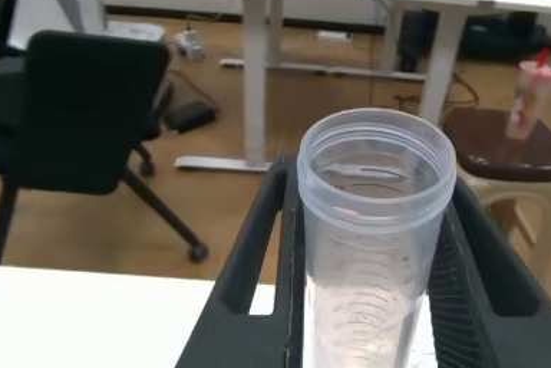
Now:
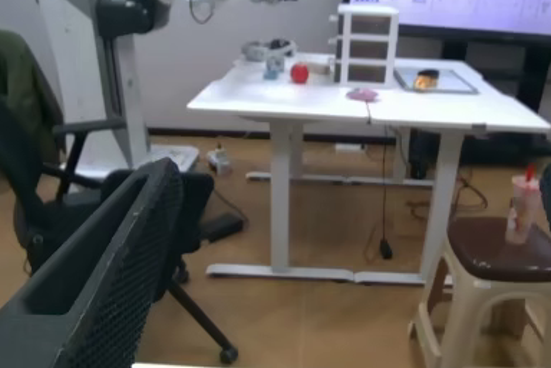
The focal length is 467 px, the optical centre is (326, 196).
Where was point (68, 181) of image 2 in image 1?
[0, 54]
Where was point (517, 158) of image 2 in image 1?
[514, 54]
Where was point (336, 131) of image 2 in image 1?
[319, 16]
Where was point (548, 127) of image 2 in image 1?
out of view
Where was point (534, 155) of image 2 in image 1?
[532, 52]
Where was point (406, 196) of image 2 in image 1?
[394, 89]
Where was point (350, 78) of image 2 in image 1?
out of view
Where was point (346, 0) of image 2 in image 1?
out of view
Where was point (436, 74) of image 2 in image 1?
out of view
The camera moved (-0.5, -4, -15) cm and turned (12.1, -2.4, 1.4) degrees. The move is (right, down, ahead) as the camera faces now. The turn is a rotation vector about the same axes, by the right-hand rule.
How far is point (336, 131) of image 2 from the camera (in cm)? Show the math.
In image 1: (319, 16)
Lens distortion: small
Corrected for the turn = (319, 16) rotated by (-12.1, 2.4, -1.4) degrees = (335, 122)
Parallax in y = 122 - 131 = -9 px, too small to triangulate
Depth by eye ≈ 336.2 cm
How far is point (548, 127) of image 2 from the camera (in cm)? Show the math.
In image 1: out of view, so can't triangulate
Depth by eye ≈ 150.3 cm
